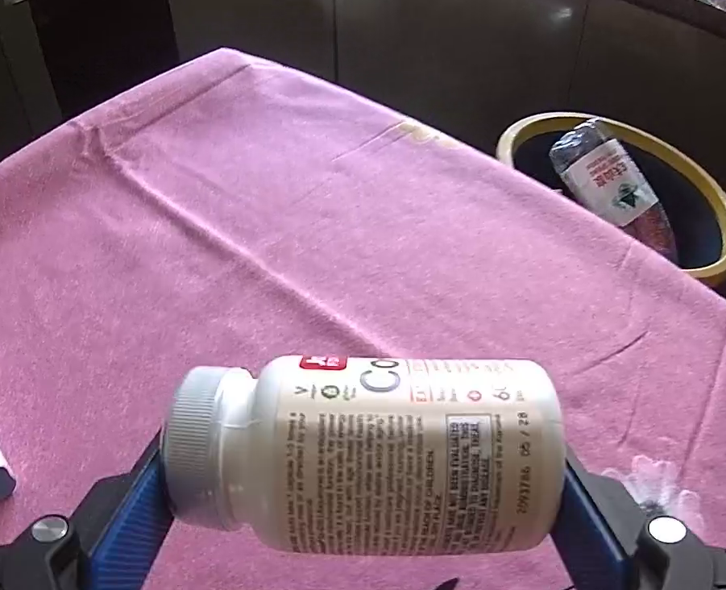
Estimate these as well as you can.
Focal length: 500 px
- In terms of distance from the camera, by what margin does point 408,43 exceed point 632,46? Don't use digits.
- One hundred seventy millimetres
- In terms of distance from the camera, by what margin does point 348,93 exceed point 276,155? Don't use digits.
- Fifty-two millimetres
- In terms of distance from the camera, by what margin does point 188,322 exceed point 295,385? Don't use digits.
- One hundred sixteen millimetres
